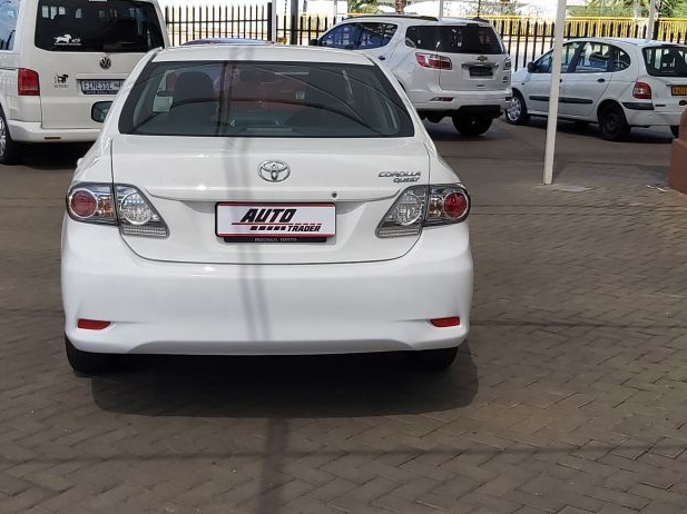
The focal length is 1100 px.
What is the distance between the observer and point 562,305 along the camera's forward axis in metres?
7.00

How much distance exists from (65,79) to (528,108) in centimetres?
921

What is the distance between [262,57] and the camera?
18.4 ft

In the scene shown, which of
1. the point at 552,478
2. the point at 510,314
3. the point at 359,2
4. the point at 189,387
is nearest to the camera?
the point at 552,478

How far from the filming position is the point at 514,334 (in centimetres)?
631

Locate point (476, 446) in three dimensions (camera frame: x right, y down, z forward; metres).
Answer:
(0.55, 0.79, 4.64)

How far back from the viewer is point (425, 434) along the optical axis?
4.77 metres

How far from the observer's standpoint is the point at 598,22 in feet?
148

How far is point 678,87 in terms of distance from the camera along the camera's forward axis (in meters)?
16.2

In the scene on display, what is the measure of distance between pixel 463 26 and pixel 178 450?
42.2 ft

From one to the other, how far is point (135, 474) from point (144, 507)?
31cm

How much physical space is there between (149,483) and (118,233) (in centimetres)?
104

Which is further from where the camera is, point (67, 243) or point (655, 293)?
point (655, 293)

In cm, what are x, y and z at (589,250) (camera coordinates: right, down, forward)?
(194, -5, 875)

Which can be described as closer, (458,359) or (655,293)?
(458,359)

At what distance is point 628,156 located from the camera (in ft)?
49.3

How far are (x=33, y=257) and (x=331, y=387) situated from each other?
3.50m

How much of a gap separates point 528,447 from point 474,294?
2579 mm

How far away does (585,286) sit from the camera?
7532 millimetres

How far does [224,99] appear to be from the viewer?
5.29 m

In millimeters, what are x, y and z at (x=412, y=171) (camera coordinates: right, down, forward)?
(292, -361, 4673)

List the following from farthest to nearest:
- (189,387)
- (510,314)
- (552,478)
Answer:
(510,314)
(189,387)
(552,478)

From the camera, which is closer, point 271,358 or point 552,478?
point 552,478
